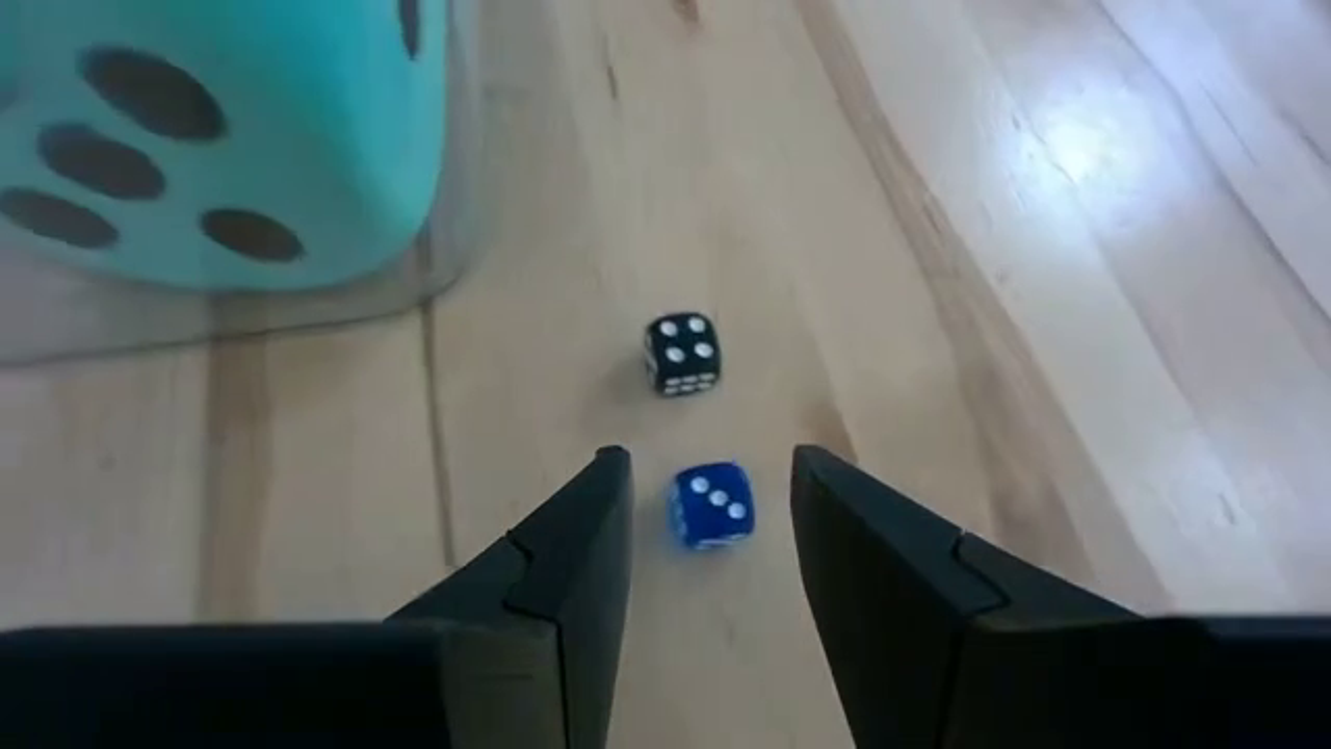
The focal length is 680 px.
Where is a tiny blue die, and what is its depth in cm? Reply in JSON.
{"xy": [710, 510], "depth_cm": 12.6}
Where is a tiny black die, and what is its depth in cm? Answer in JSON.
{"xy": [683, 352], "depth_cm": 13.9}
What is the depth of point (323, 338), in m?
0.14
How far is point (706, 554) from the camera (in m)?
0.14
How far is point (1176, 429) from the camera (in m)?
0.16
